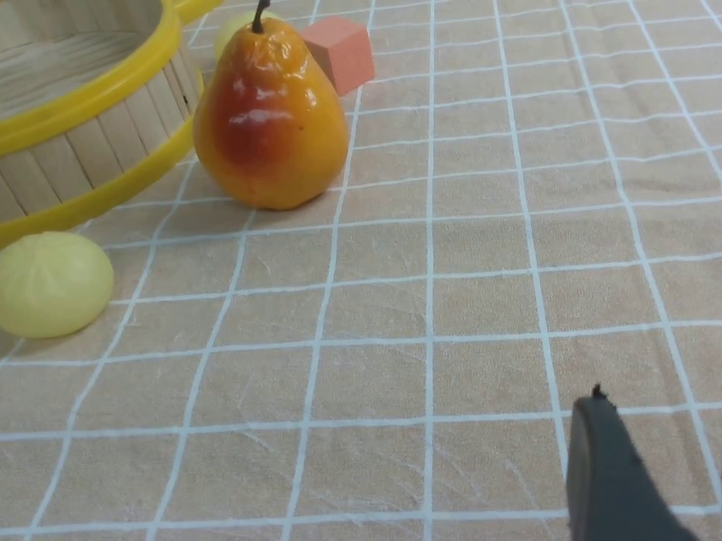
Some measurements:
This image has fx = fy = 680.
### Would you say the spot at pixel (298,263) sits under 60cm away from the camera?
yes

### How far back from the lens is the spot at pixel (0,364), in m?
0.323m from the camera.

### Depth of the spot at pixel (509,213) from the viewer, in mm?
Maybe 346mm.

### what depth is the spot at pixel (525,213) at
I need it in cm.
Depth: 34.4cm.

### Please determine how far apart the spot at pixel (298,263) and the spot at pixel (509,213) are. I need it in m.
My estimate is 0.111m.

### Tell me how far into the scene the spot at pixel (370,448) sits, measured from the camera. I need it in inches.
The spot at pixel (370,448) sits about 10.2in away.

